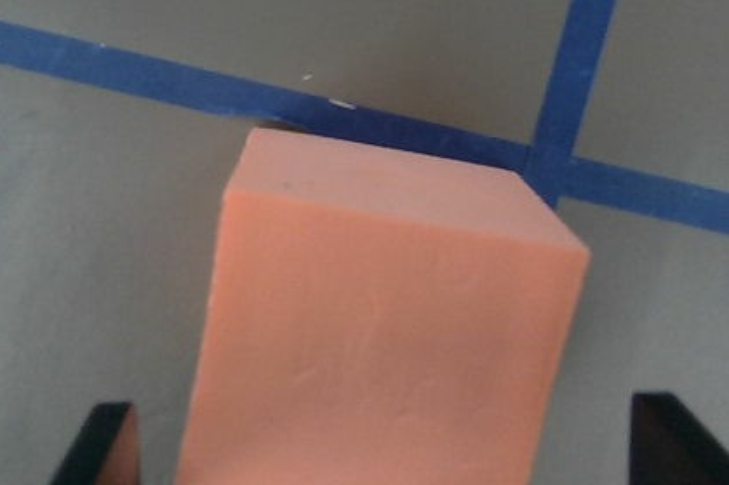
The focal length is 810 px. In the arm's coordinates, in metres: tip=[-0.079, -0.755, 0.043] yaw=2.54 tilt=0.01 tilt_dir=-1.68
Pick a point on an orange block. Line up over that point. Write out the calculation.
Orange block: at (394, 289)
Where the gripper would land: (378, 417)
Gap right in the picture ≈ 0.001 m
Gap up in the picture ≈ 0.034 m
Picture right, in the arm's axes = (cos(yaw), sin(yaw)) = (cos(2.54), sin(2.54)) = (-0.824, 0.566)
Picture up, in the arm's axes = (-sin(yaw), cos(yaw)) = (-0.566, -0.824)
Move = gap right * picture right + gap up * picture up = 0.001 * (-0.824, 0.566) + 0.034 * (-0.566, -0.824) = (-0.020, -0.027) m
Goal = tip + move = (-0.079, -0.755) + (-0.020, -0.027) = (-0.099, -0.782) m
Length of the move = sqrt((-0.020)^2 + (-0.027)^2) = 0.034 m
Lined up before moving (within 0.02 m)? 0.034 >= 0.02, so no
